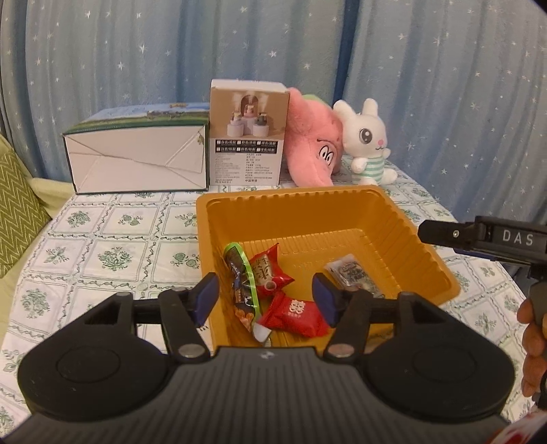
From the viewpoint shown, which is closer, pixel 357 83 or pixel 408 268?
pixel 408 268

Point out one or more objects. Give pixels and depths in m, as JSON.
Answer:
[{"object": "orange tray", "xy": [342, 202], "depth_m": 0.358}, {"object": "flat red packet", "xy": [295, 312], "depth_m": 0.238}, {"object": "red twisted packet", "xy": [268, 272], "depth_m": 0.268}, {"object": "tan product box", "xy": [248, 137], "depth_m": 0.427}]

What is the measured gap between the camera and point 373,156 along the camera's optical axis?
460mm

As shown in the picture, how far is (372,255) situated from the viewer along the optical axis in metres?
0.346

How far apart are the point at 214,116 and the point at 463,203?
990 millimetres

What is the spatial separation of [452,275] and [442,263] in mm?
20

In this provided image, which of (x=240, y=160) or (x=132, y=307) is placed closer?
(x=132, y=307)

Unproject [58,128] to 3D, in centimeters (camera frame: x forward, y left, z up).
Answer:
(73.3, 84.7, 35.6)

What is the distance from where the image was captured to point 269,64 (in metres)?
0.611

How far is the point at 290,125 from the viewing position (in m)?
0.455

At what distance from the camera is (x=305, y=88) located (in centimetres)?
58.0

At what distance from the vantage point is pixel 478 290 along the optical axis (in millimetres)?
297

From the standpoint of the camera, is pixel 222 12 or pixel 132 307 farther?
pixel 222 12

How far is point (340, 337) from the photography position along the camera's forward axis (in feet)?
0.217

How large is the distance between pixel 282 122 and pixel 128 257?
32.6cm

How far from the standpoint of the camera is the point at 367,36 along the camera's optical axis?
0.493 m

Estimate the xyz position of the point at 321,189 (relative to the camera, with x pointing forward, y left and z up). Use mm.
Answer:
(344, -74, 37)

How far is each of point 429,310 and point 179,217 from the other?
0.364 m
